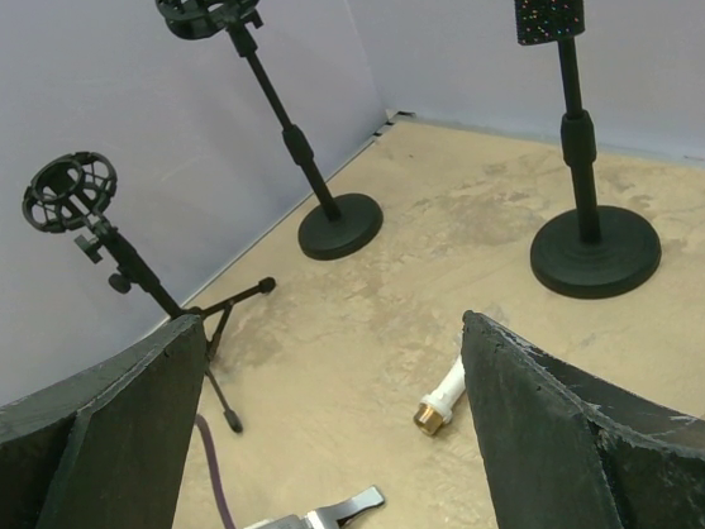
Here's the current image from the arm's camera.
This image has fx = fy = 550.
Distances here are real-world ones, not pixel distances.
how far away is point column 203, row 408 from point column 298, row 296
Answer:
about 0.159 m
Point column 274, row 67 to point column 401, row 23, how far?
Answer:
about 0.185 m
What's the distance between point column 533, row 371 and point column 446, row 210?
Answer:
about 0.547 m
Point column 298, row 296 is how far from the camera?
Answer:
about 0.628 m
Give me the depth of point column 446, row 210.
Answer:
about 0.641 m
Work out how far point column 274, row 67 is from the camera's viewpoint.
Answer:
about 0.751 m
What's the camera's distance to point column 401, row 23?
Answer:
about 0.750 m
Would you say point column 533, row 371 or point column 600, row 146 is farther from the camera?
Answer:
point column 600, row 146
